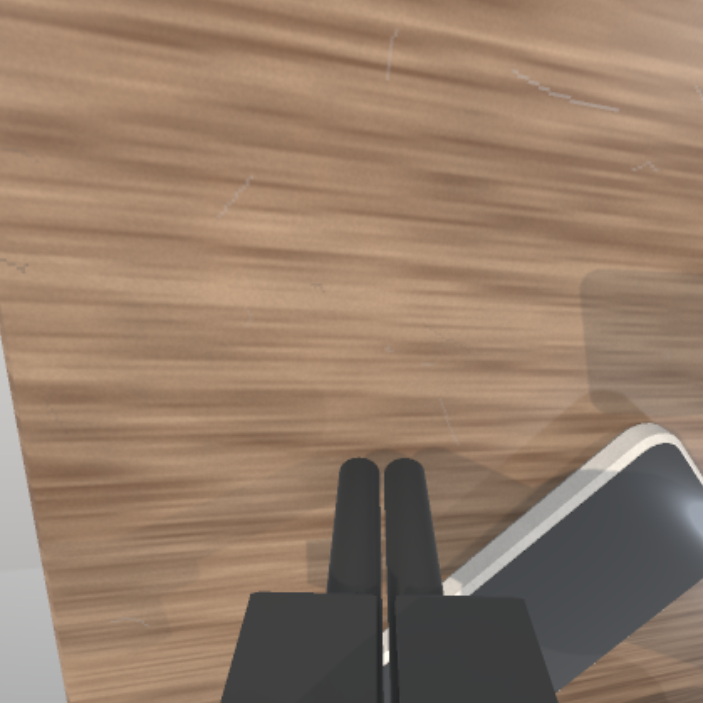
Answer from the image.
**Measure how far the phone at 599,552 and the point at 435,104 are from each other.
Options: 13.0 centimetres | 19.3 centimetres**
13.0 centimetres

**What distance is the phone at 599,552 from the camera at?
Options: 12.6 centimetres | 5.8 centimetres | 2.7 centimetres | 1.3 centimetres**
12.6 centimetres

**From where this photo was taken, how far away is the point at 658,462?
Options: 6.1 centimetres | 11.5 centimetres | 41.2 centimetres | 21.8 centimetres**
11.5 centimetres

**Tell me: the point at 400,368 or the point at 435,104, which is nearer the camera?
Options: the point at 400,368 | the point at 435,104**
the point at 435,104

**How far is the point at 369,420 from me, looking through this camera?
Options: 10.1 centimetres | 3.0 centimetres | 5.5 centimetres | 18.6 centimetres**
10.1 centimetres

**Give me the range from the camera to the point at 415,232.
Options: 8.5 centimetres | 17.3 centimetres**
8.5 centimetres

